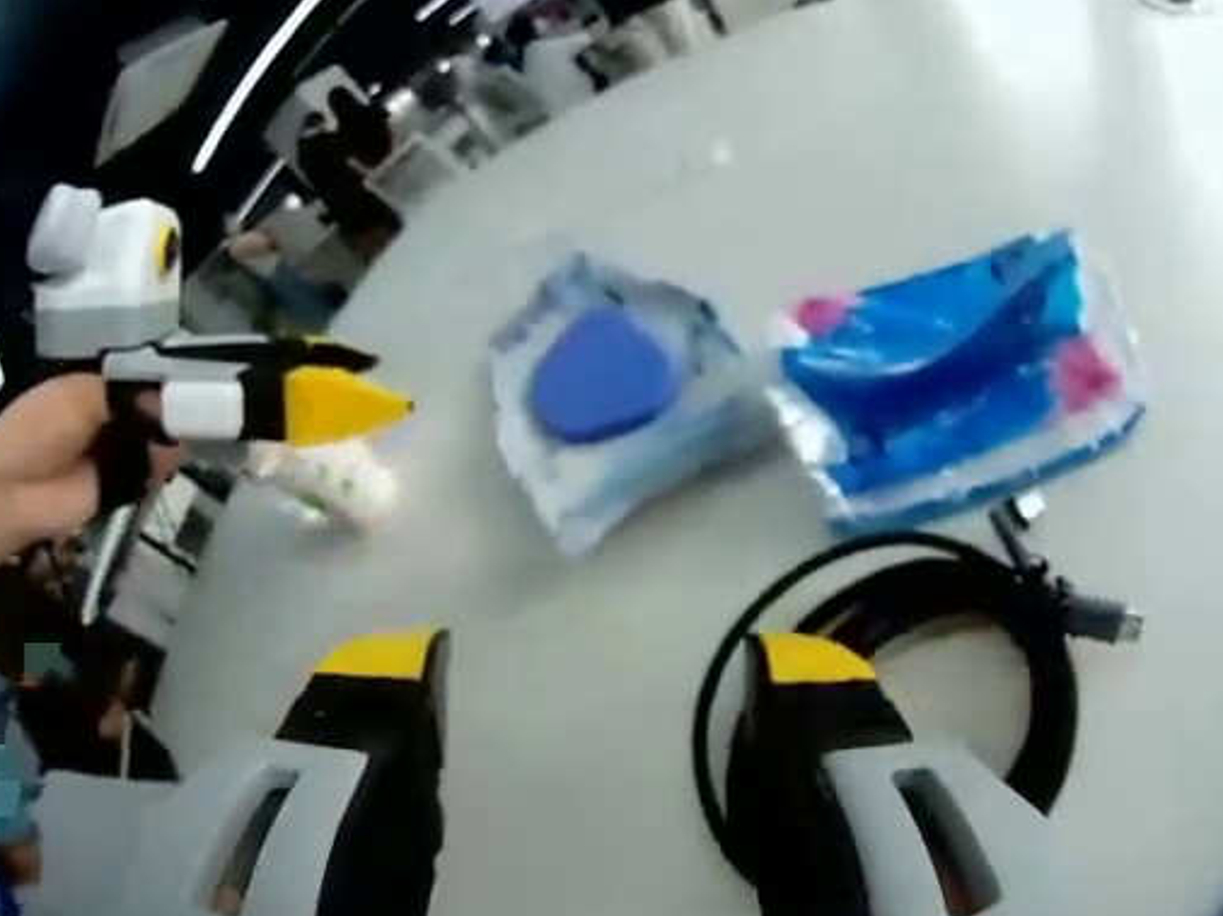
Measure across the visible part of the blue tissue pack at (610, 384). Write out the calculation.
Physical size ≈ 13.0 cm
Edges: (500, 452), (717, 319)
Apparent size = sqrt((717 - 500)^2 + (452 - 319)^2) = 255 px
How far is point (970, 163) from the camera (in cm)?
21.3
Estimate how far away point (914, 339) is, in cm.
15.3
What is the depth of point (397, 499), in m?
0.330
